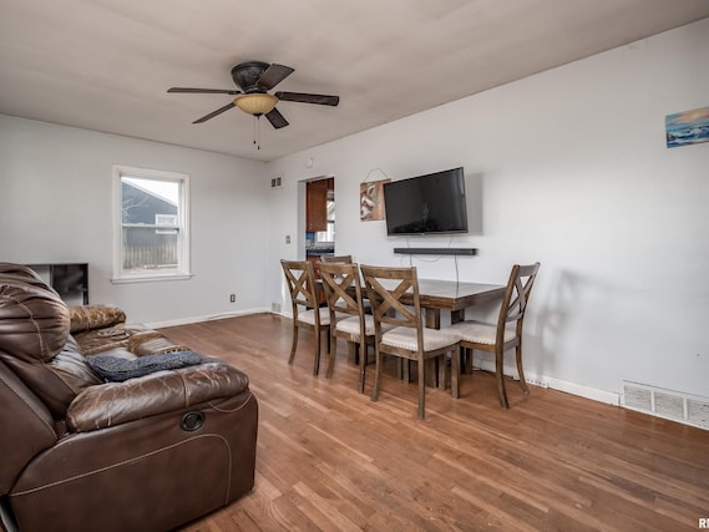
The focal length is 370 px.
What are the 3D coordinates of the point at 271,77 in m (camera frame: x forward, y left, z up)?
(2.49, 0.57, 1.28)

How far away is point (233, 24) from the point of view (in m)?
2.28

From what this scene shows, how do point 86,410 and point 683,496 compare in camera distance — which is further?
point 683,496

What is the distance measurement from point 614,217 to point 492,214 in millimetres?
901

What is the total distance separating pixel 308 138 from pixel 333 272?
100 inches

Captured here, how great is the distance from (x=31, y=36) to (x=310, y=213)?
12.6ft

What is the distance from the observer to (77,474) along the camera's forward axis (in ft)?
3.81

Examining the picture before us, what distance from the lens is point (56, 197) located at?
4.07 m

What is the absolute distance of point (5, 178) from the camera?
3755mm

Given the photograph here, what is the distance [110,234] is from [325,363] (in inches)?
126

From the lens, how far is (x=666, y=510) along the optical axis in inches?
64.0

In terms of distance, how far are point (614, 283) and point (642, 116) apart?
114 centimetres

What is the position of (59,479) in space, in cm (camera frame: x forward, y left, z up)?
(113, 93, -67)

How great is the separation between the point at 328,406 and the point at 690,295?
243 centimetres

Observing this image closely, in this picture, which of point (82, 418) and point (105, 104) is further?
point (105, 104)

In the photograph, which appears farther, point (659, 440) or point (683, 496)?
point (659, 440)

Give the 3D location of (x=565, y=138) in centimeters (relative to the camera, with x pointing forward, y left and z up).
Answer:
(291, -161, 98)

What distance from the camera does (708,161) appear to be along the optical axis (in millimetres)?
2353

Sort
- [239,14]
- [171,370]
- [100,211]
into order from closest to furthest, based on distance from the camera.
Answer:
1. [171,370]
2. [239,14]
3. [100,211]

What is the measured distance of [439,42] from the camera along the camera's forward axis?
8.42ft

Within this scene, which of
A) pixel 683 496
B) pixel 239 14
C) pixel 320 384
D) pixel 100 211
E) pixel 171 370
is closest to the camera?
pixel 171 370

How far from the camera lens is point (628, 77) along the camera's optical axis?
8.62 ft

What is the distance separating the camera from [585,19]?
92.1 inches
